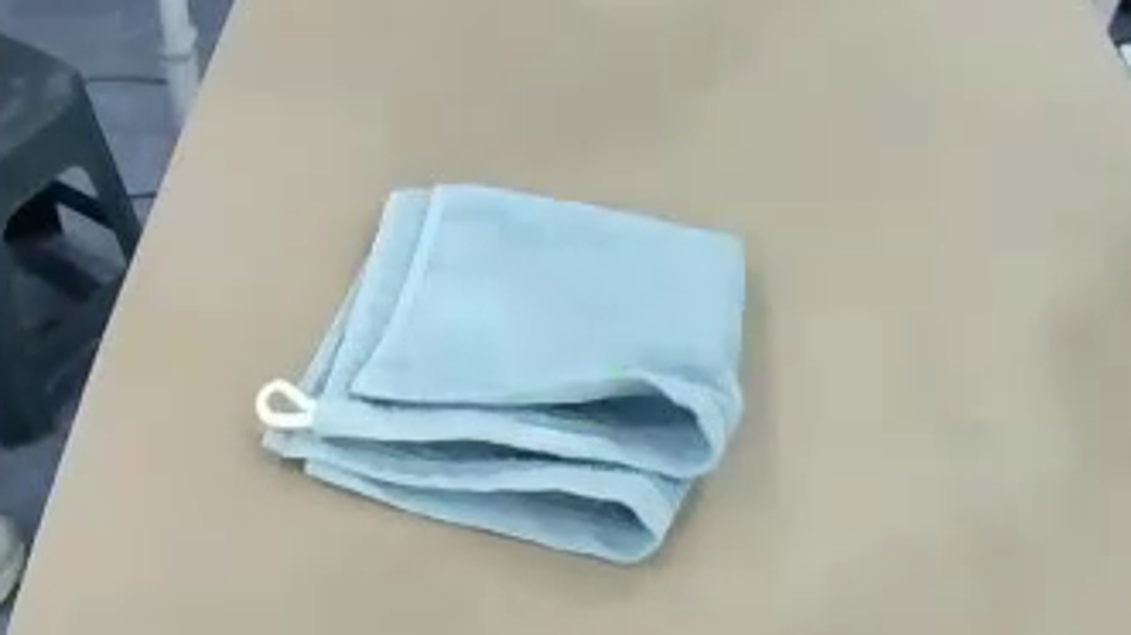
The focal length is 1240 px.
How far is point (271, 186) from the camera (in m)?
0.633
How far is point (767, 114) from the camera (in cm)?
69.9
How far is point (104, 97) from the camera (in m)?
2.051
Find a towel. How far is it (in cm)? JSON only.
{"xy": [521, 380], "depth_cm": 55.5}
